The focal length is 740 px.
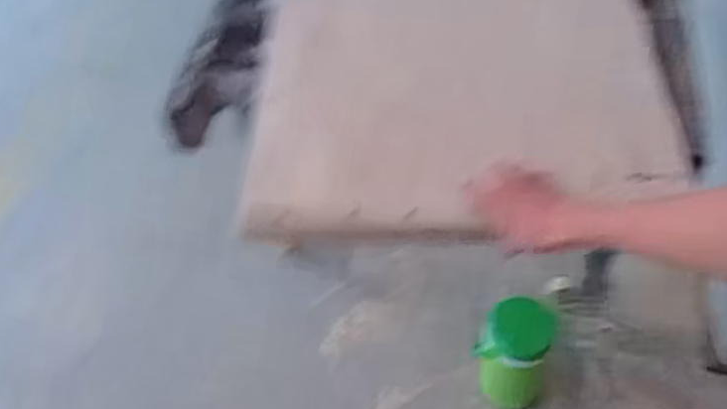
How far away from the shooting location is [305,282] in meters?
1.651

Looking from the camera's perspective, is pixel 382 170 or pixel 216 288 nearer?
pixel 382 170

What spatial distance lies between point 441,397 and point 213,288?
1.766ft

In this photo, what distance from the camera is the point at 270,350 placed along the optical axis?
161.9 cm

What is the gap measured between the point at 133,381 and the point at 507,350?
777 mm

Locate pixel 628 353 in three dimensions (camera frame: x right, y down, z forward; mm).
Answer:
(547, 309, 1540)

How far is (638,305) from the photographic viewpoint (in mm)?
1552

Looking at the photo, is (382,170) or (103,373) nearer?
(382,170)

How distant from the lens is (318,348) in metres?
1.636

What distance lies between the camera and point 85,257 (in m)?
1.588

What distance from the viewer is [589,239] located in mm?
675

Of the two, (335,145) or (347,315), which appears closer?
(335,145)

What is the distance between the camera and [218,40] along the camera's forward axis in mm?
1047

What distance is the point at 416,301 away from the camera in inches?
65.74

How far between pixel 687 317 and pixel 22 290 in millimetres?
1378

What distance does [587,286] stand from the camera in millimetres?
1579

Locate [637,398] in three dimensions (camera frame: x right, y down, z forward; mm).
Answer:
(547, 388, 1488)

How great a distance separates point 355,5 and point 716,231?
947 millimetres

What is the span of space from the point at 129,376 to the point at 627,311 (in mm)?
1049

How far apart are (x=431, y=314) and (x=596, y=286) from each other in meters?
0.361

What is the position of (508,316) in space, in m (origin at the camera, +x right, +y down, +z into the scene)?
(0.264, 0.204, 1.361)
